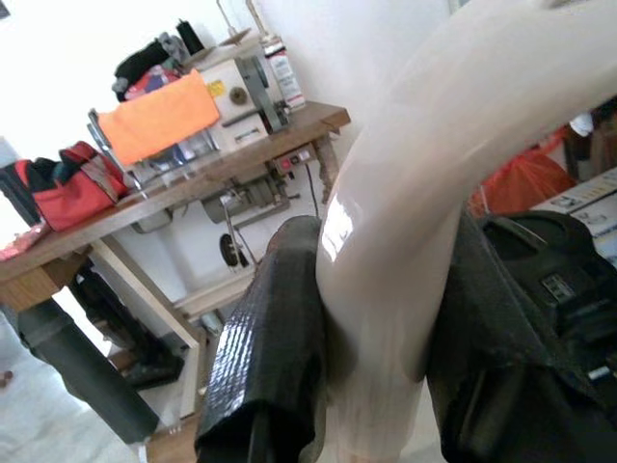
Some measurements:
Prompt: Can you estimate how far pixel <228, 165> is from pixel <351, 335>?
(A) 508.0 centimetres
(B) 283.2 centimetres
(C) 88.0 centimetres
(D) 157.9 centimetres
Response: C

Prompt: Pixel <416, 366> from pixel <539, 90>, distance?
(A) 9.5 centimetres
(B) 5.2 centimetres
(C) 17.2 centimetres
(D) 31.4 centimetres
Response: B

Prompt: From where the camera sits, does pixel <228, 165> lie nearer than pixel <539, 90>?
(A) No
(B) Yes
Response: A

